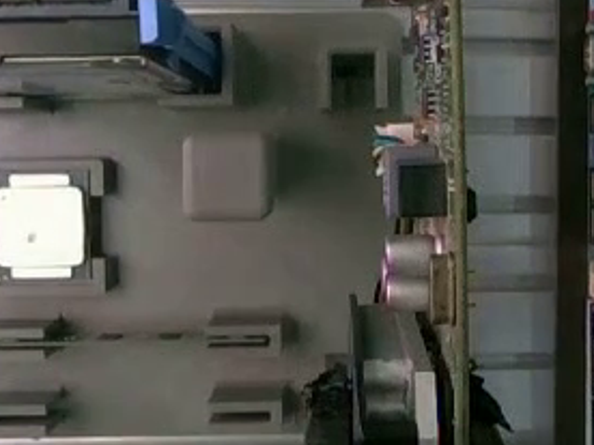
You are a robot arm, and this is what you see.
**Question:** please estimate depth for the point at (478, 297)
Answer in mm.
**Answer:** Its depth is about 428 millimetres.

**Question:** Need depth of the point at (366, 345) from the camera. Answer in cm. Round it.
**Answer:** The point at (366, 345) sits about 13 centimetres away.

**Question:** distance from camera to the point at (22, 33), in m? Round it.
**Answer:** Its depth is about 0.27 metres.

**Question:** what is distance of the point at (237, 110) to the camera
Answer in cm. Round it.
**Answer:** About 42 centimetres from the camera.

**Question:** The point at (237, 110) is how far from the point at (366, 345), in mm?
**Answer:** Just about 295 millimetres.

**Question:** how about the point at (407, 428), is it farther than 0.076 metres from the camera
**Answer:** Yes.

